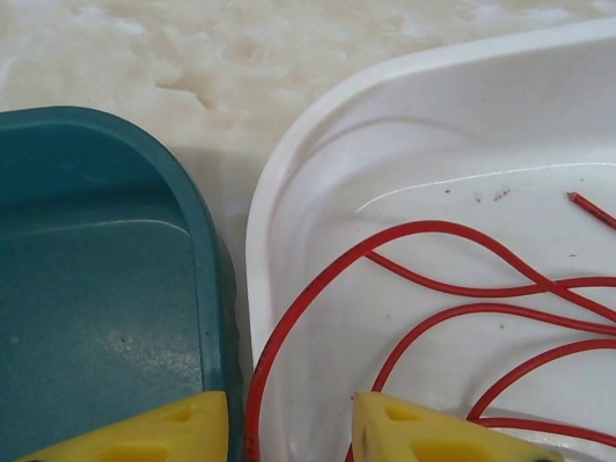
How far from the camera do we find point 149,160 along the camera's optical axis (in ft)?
0.39

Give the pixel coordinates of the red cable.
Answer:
[426,228]

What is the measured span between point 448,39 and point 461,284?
98 mm

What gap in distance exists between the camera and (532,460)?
6.4 centimetres

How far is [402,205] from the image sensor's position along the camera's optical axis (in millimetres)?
168

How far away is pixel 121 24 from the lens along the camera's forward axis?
7.96 inches

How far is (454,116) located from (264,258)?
7.4 cm

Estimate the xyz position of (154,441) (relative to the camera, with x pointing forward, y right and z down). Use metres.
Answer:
(0.068, -0.024, 0.033)

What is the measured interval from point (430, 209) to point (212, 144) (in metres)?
0.09

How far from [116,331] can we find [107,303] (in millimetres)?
12

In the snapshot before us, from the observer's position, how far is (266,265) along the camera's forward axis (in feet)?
0.36

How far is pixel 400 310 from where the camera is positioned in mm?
163

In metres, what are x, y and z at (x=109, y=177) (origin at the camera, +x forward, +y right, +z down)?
(0.157, -0.070, -0.019)

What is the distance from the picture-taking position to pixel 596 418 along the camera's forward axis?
0.15 metres

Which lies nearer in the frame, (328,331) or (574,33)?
(574,33)

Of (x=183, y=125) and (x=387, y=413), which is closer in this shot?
(x=387, y=413)

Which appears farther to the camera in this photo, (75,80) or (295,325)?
(75,80)

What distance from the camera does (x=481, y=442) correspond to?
6.9 centimetres

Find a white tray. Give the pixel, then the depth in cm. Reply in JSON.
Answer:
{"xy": [299, 145], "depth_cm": 11.5}
